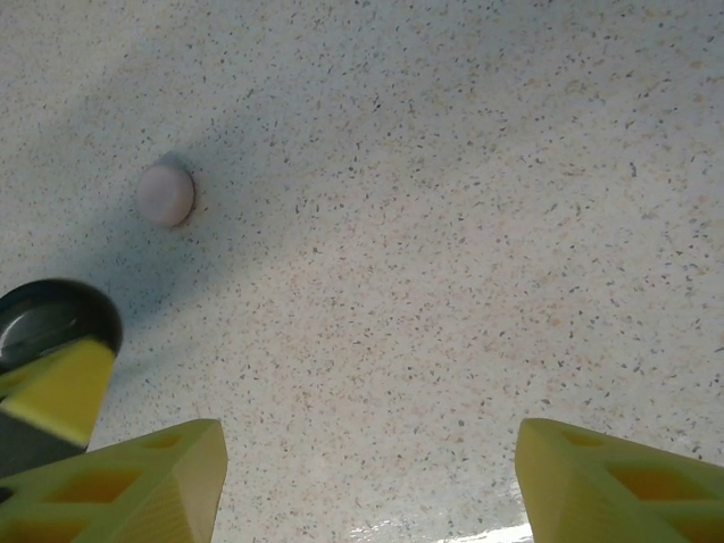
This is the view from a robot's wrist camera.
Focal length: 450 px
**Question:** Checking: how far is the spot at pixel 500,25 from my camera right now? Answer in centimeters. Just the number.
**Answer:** 25.7

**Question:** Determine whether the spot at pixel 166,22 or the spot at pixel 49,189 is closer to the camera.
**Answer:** spot at pixel 166,22

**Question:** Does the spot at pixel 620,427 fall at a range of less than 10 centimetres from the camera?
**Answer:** no

